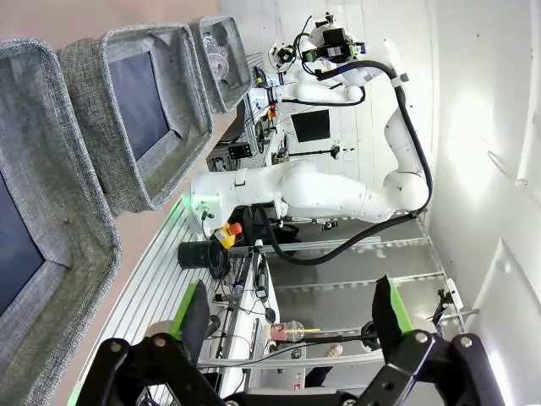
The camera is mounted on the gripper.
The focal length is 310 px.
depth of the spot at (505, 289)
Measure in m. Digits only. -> 1.902
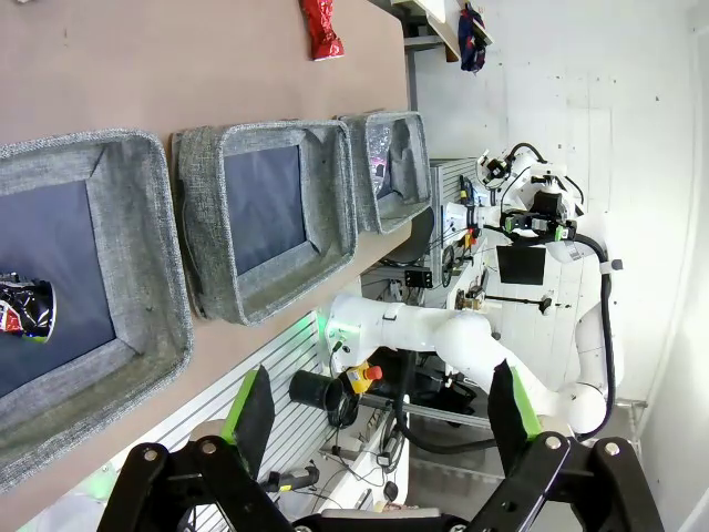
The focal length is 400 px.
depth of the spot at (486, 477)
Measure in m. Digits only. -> 2.903
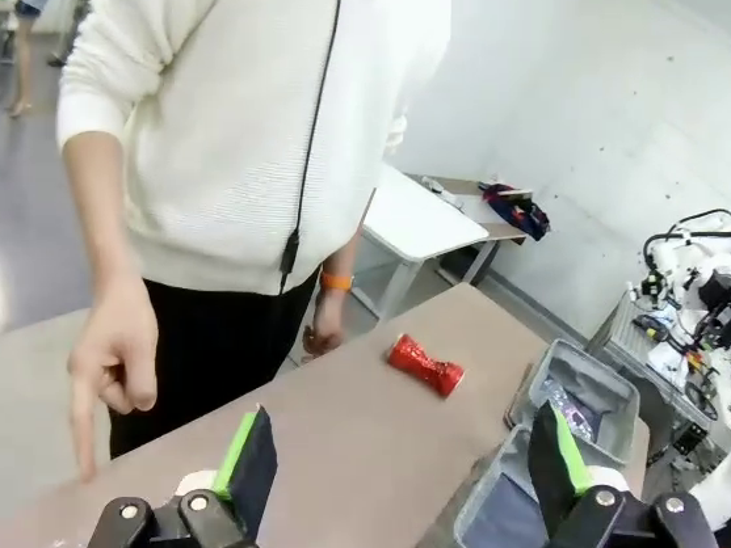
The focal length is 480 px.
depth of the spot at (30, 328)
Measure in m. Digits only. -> 1.440
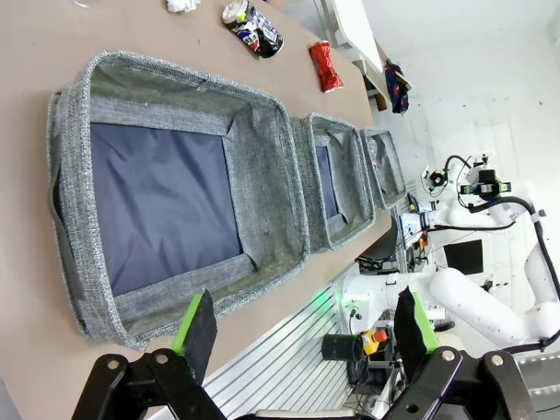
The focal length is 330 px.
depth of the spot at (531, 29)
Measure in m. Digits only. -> 2.479
